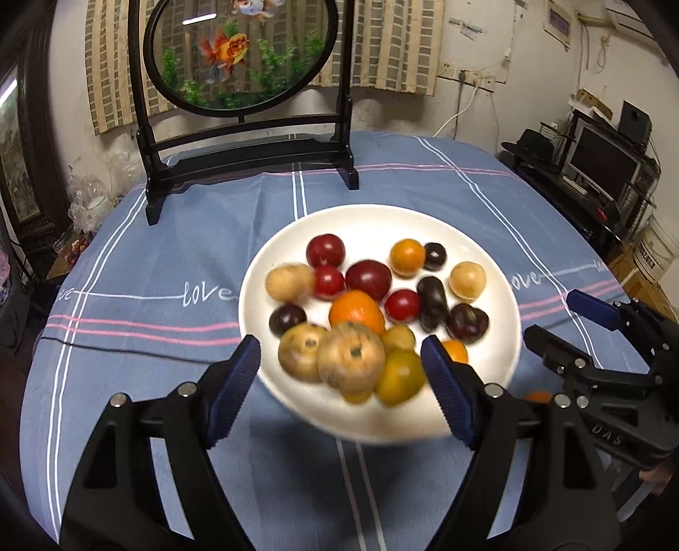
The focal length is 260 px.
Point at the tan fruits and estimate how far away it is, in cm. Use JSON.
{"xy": [350, 360], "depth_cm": 14.5}
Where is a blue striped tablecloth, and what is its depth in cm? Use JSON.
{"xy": [149, 263], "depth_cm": 26.6}
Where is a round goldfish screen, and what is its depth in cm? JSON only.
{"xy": [242, 55], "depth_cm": 26.9}
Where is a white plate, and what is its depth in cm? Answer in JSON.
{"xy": [497, 274], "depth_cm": 23.6}
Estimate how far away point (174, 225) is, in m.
0.319
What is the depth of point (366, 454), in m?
0.151
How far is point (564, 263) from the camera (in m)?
0.288
